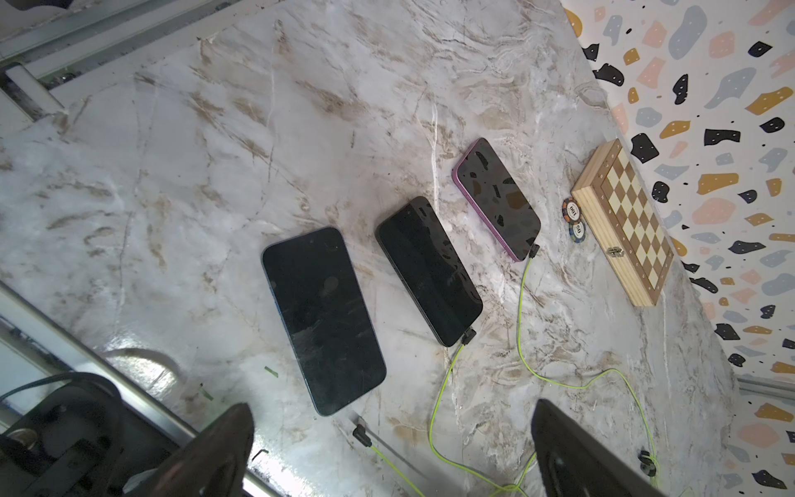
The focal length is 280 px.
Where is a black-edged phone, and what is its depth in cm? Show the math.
Location: (427, 271)
Opposite edges: (397, 211), (468, 330)
Apparent span = sqrt((468 - 397)^2 + (330 - 211)^2) = 139 px
Physical span: about 14.7 cm
Distance from the camera = focal length * physical span / apparent span = 280 * 14.7 / 139 = 29.6 cm
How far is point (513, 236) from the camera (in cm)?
35.2
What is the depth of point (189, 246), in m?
0.21
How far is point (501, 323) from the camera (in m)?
0.34
